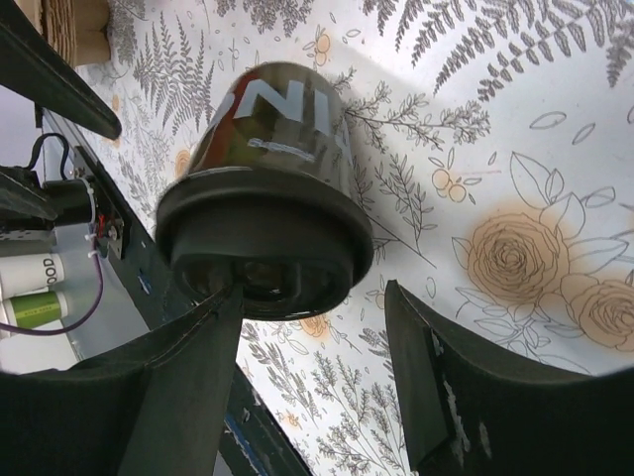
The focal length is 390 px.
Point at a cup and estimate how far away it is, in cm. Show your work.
Pixel: (25, 273)
Edge pixels: (29, 255), (32, 290)
Size in the image = sqrt((32 - 29)^2 + (290 - 255)^2) = 35 px
Real size ≈ 7.2 cm
Depth = focal length * real size / size in the image = 390 * 7.2 / 35 = 80.2 cm
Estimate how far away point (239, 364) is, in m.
0.350
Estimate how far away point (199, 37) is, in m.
0.304
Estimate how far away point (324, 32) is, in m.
0.217
